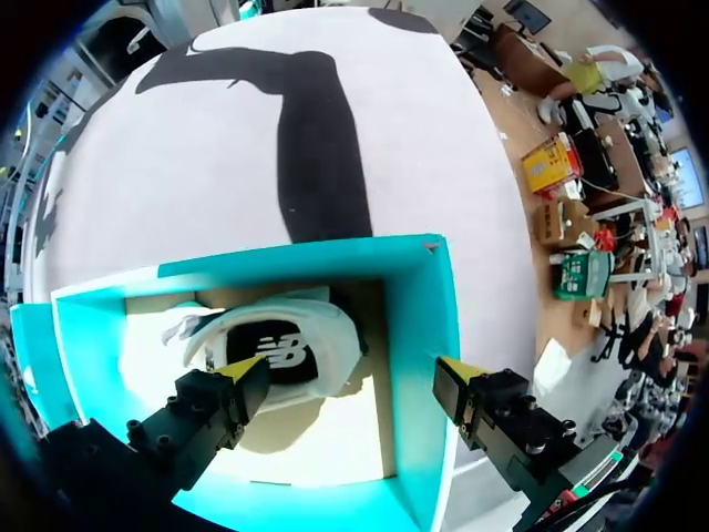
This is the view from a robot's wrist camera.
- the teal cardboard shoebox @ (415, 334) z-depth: 16 cm
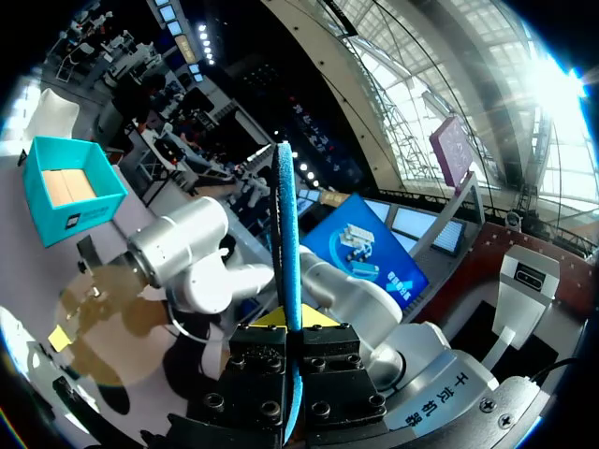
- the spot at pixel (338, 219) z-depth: 154 cm
